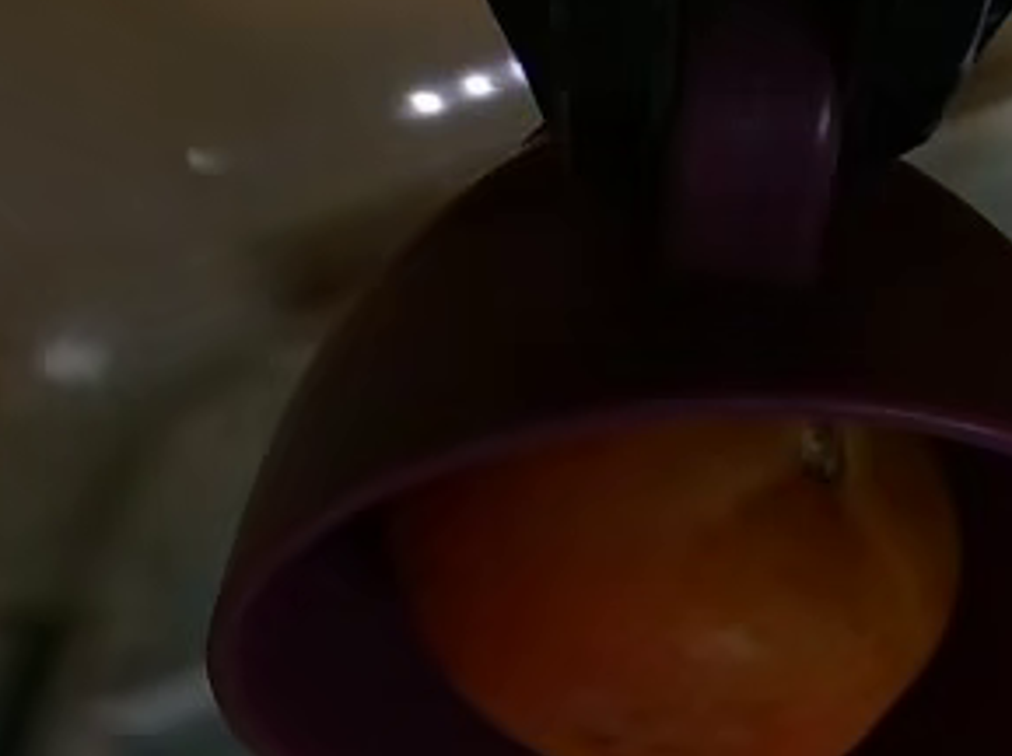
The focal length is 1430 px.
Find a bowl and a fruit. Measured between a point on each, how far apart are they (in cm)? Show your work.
Bowl: at (712, 330), depth ≈ 7.7 cm
Fruit: at (674, 596), depth ≈ 9.8 cm
Gap in the image plane ≈ 1.8 cm
Depth gap = 9.8 − 7.7 = 2.1 cm
Total distance = √(gap in the image plane² + depth gap²) = √(1.8² + 2.1²) = 2.8 cm
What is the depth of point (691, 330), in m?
0.077
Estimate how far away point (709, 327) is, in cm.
7.7
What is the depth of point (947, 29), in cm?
7.2
